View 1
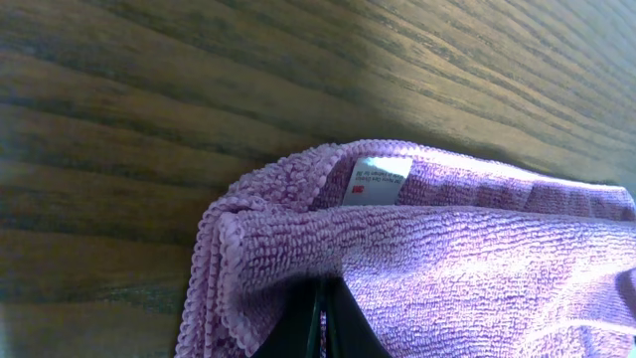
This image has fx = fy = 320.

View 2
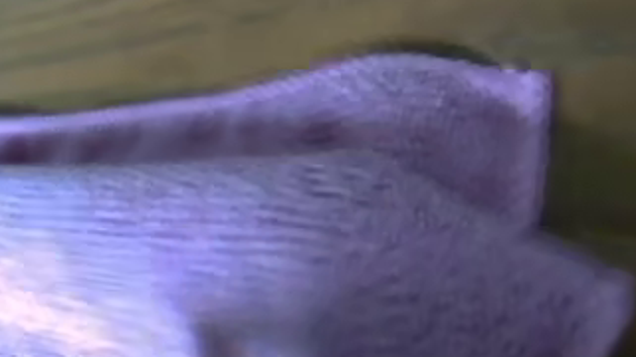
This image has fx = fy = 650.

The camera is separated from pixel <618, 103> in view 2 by 0.088 m.
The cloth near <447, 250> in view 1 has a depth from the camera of 0.105 m.
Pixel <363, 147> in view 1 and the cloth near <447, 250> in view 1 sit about 0.044 m from each other.
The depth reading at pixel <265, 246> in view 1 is 0.072 m.
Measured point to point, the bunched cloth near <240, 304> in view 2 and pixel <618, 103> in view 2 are 0.062 m apart.
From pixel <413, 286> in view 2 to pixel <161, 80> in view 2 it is 0.080 m.
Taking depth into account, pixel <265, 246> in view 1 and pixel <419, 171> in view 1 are 0.061 m apart.
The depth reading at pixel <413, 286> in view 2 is 0.092 m.
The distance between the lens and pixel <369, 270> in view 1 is 0.091 m.
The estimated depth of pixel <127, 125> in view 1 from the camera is 0.069 m.
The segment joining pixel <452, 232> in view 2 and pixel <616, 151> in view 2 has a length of 0.024 m.
